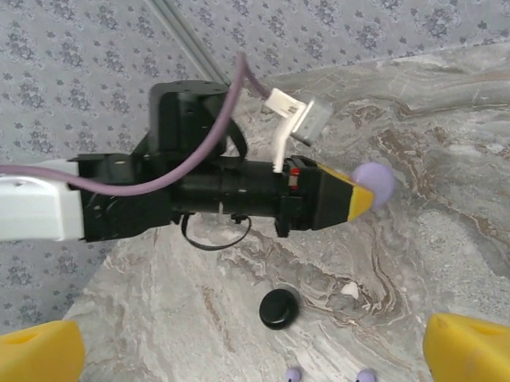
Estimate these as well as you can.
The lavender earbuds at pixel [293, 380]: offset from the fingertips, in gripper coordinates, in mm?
45 millimeters right, then 251 millimeters down, then 178 millimeters forward

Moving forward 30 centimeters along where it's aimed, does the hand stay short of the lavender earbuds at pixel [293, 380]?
no

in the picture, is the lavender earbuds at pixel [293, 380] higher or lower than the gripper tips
lower

